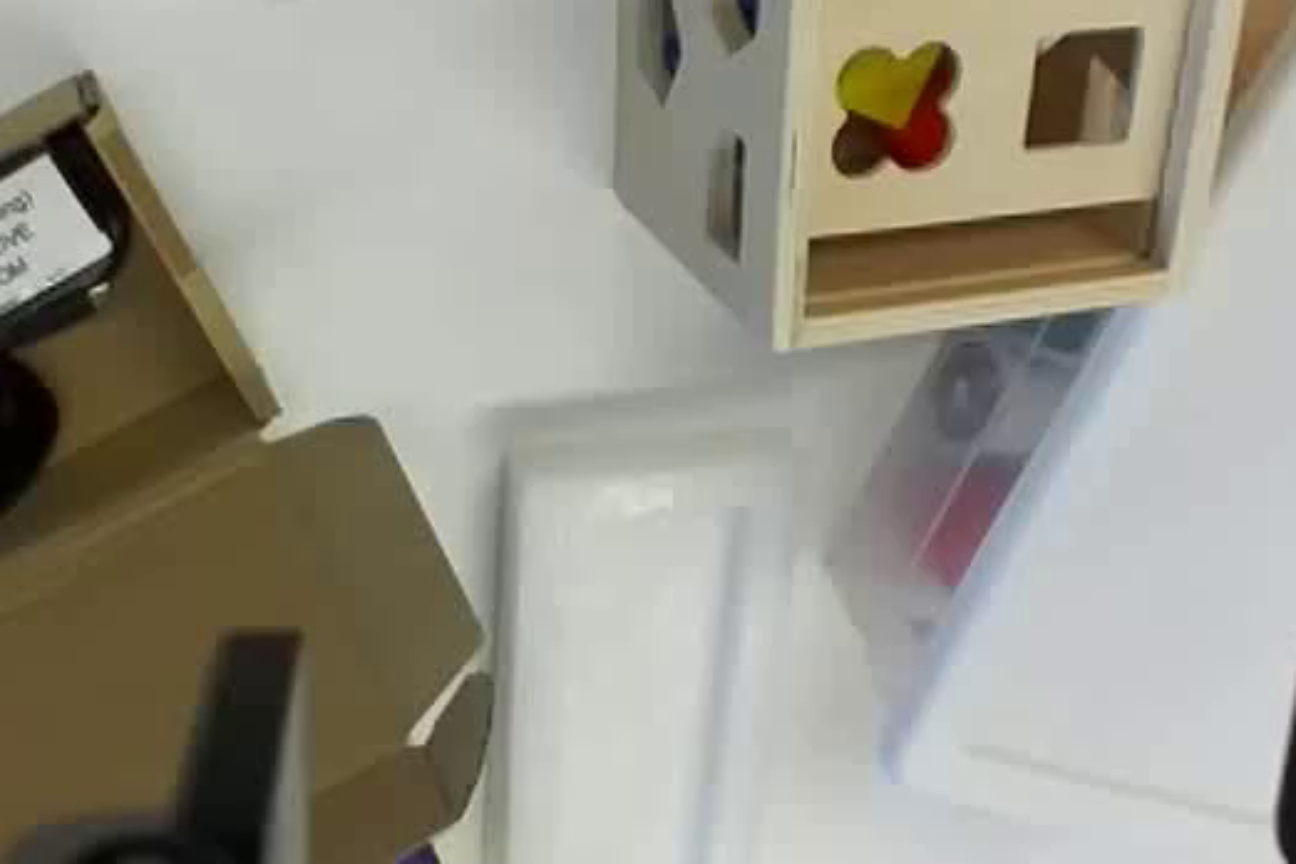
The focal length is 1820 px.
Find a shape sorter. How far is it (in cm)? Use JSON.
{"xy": [991, 6], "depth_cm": 51.3}
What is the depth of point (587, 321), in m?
0.673
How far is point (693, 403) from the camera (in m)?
0.700
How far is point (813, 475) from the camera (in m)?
0.732
